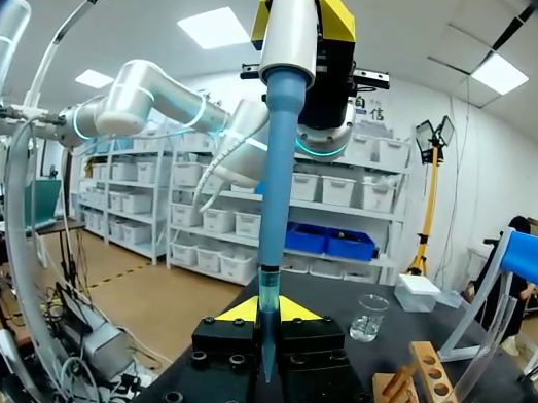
Report the depth value at the small white box at (337, 188).
[1] 1.76 meters [2] 3.54 meters
1
Confirm or deny: the small white box at (337, 188) is wider than 0.1 meters.
[1] Yes [2] No
1
